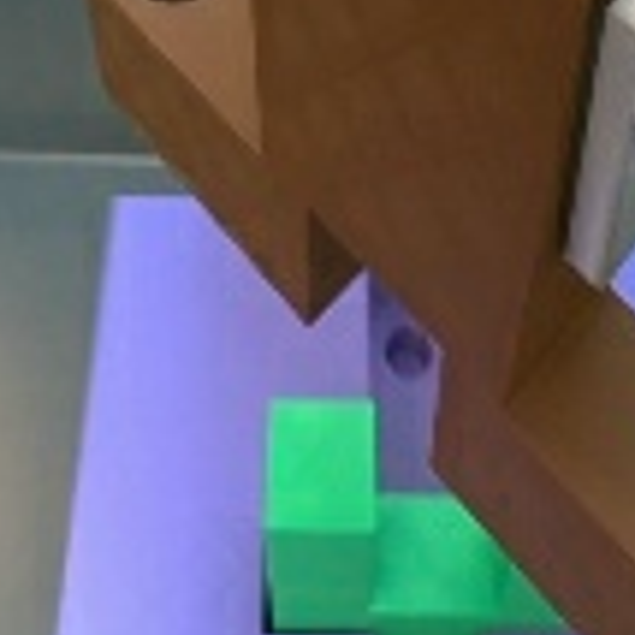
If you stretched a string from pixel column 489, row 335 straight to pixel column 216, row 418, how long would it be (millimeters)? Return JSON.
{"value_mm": 196}
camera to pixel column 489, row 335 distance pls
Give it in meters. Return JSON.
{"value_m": 0.140}
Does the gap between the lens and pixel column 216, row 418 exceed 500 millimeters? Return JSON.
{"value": false}
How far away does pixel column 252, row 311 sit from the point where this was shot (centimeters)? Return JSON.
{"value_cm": 34.3}
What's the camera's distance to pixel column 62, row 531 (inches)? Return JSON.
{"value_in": 14.3}
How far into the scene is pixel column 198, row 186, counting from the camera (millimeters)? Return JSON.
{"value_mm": 199}
